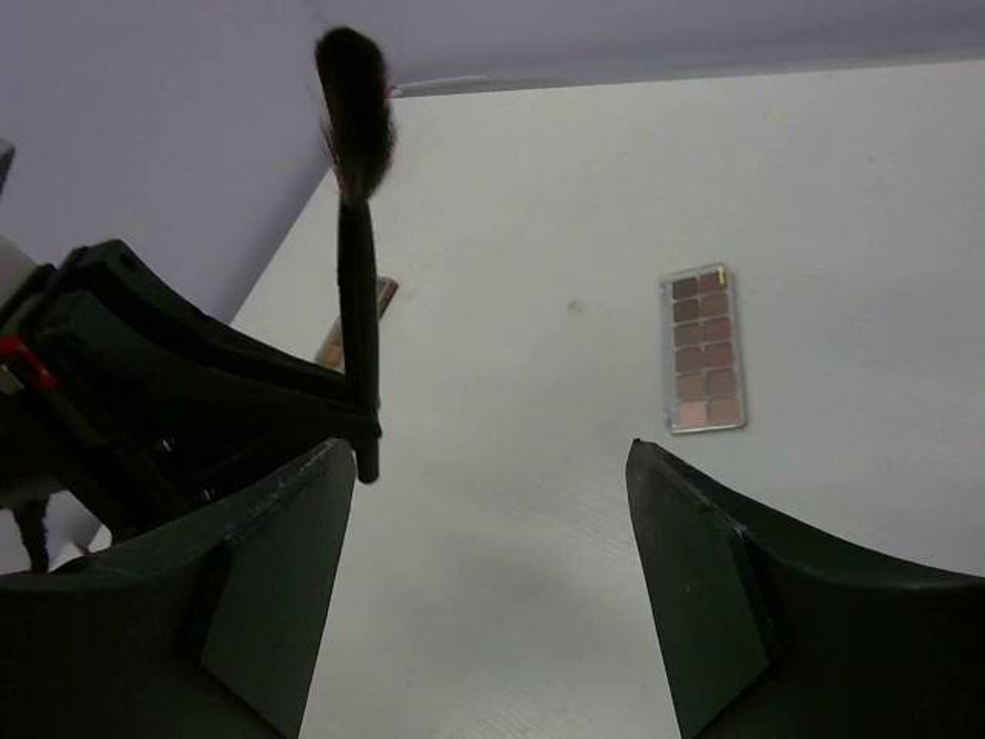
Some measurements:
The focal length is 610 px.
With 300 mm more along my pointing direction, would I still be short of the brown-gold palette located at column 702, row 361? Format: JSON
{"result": false}
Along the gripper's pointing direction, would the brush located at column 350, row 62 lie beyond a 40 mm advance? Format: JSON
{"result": true}
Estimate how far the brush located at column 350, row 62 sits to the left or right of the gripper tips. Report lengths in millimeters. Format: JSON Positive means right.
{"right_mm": -38}
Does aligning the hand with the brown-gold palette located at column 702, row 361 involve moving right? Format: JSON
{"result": true}
